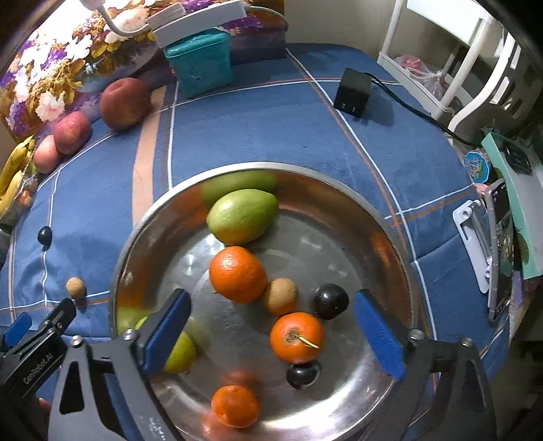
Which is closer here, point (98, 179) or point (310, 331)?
point (310, 331)

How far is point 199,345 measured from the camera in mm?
144

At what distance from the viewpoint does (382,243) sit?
0.14m

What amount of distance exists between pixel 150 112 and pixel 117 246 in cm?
19.6

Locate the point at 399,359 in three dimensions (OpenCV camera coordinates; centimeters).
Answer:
(4.9, 4.8, 5.7)

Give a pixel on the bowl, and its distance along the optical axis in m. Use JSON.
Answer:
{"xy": [362, 243], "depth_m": 0.153}

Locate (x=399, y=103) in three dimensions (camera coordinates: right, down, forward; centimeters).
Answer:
(20.3, -20.4, 23.3)

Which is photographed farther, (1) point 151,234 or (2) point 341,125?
(2) point 341,125

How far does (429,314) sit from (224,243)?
0.654 ft

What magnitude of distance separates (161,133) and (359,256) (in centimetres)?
25.0

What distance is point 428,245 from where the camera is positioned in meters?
0.17

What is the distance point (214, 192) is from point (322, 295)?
0.370 ft

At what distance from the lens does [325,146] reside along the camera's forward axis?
7.70 inches

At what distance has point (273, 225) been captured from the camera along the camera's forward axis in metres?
0.17

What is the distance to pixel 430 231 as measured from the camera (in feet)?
0.55

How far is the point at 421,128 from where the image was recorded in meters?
0.22

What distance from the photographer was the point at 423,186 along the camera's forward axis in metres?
0.18

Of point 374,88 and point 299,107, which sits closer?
point 299,107
